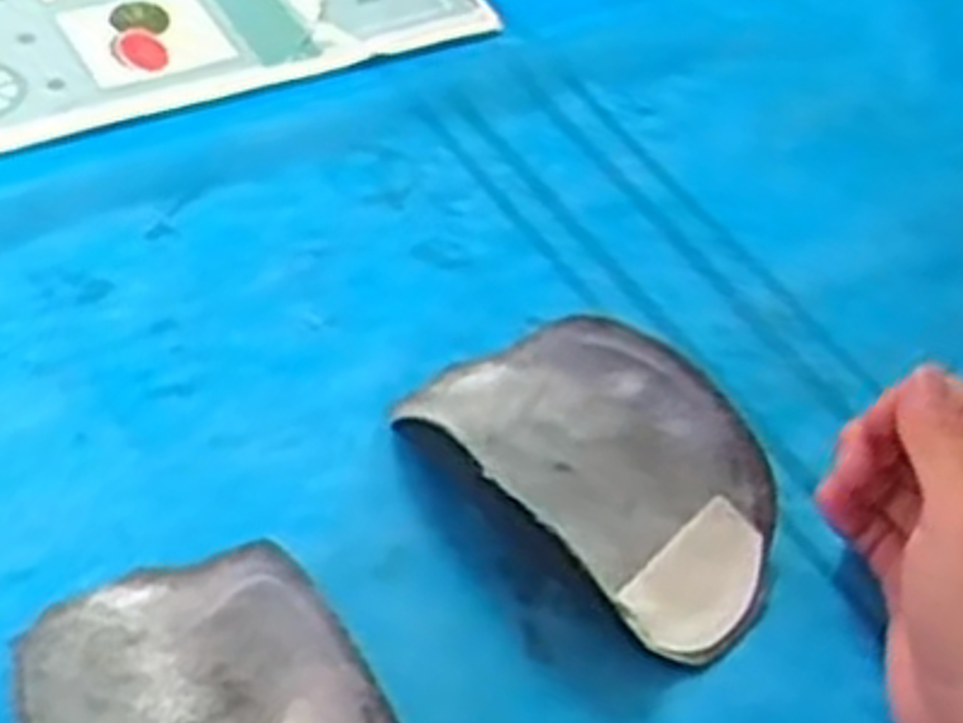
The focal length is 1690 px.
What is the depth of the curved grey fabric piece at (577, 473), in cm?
58.8
